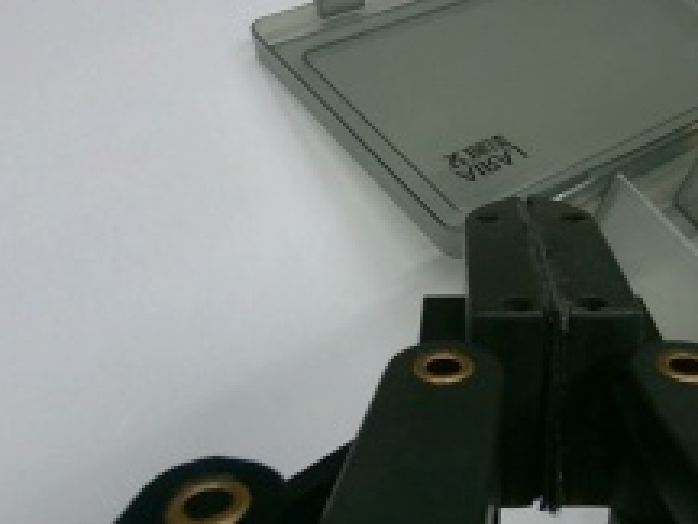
Prompt: What's the camera depth reading for the surface at (98,237) in mm? A rough figure will do. Just the number.
Response: 235

Prompt: does the surface at (521,496) sit further than 130 millimetres away from the lens
Response: No.

Prompt: What's the depth to the surface at (686,179) in mm? A rough figure will do. Just the number.
Response: 230

Prompt: Guess how far the surface at (486,166) is from the lens. (in mm) A rough figure will do. Just the number.
Response: 232

